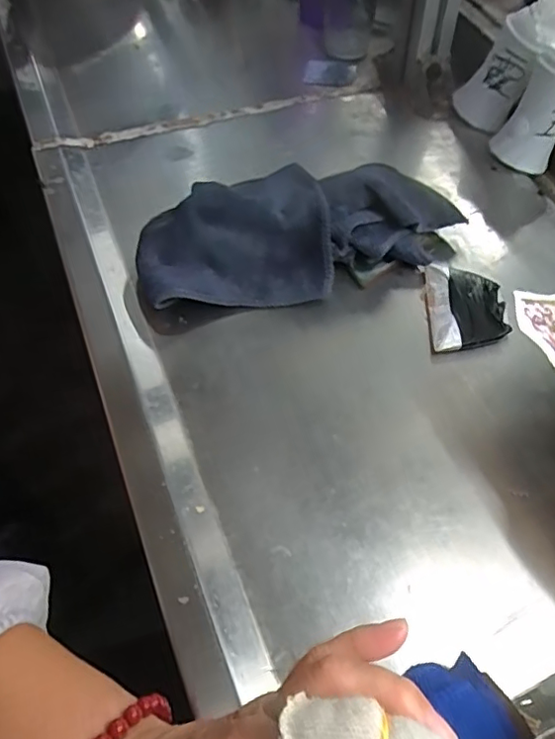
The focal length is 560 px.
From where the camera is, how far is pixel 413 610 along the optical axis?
0.983 ft

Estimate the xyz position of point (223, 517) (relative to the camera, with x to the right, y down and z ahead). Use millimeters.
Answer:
(-32, 89, 331)

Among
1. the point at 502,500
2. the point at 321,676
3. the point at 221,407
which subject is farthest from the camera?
the point at 221,407

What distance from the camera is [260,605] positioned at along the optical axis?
1.005 feet

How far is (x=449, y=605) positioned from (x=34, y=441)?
3.000 feet

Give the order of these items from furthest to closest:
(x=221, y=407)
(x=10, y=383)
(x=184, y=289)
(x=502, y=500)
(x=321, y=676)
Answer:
1. (x=10, y=383)
2. (x=184, y=289)
3. (x=221, y=407)
4. (x=502, y=500)
5. (x=321, y=676)

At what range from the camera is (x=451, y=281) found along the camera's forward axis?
1.427 ft

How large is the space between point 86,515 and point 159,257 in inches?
26.89

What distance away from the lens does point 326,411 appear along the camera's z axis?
0.373 m

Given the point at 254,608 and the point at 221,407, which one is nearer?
the point at 254,608

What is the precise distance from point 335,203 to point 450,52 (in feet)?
0.929

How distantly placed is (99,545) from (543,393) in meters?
0.792

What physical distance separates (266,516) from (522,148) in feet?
1.397

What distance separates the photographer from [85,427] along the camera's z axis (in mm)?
1033

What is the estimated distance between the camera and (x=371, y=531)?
323 millimetres

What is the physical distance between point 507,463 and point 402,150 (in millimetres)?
403

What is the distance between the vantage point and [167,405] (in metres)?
0.373

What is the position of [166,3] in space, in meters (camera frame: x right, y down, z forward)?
(-0.170, -0.568, 0.903)

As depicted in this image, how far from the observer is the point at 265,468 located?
350 mm

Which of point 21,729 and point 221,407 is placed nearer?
point 21,729

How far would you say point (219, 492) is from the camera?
342 millimetres

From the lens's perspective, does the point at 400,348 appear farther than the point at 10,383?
No

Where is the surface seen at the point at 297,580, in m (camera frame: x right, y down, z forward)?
(0.011, 0.120, 0.311)
